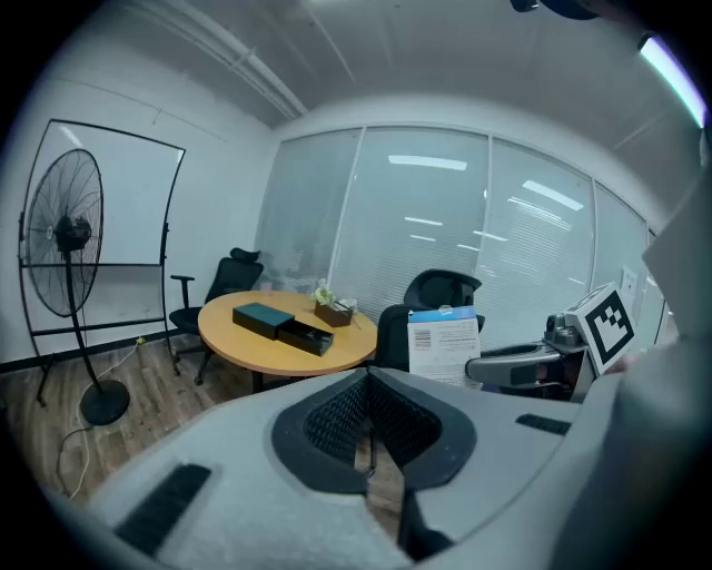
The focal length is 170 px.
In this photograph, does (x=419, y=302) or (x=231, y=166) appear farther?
(x=231, y=166)

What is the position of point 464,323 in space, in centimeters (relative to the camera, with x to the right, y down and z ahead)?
(12.6, 4.6, 18.2)

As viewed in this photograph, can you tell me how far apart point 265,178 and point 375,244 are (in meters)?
1.605

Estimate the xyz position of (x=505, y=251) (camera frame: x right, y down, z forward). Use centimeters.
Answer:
(102.1, -24.1, 95.4)

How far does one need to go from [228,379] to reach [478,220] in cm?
224.2

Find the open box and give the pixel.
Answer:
[306, 334]

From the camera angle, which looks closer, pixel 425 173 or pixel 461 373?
pixel 461 373

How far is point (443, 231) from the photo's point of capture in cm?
110.6

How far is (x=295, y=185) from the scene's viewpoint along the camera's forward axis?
1519mm

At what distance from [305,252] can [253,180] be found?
1132 mm

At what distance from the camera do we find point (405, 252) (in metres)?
1.204

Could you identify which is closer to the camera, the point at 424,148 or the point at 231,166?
the point at 424,148

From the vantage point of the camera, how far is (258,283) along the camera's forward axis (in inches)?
67.57

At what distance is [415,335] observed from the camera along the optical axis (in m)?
0.196

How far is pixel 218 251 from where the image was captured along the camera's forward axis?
145.1 centimetres

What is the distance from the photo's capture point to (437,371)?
6.94 inches

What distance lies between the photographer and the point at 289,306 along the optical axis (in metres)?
1.023

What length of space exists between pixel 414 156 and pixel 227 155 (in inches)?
72.87
